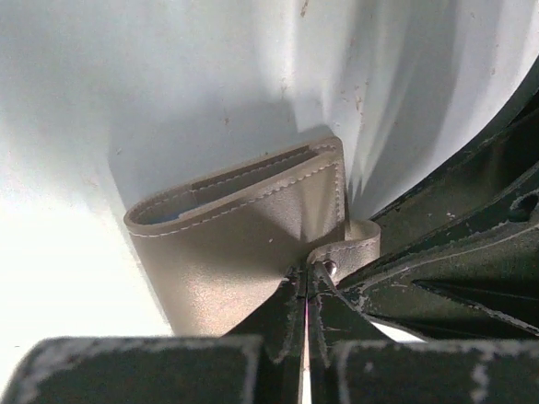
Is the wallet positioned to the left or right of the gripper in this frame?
left
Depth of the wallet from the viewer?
about 13.0 centimeters
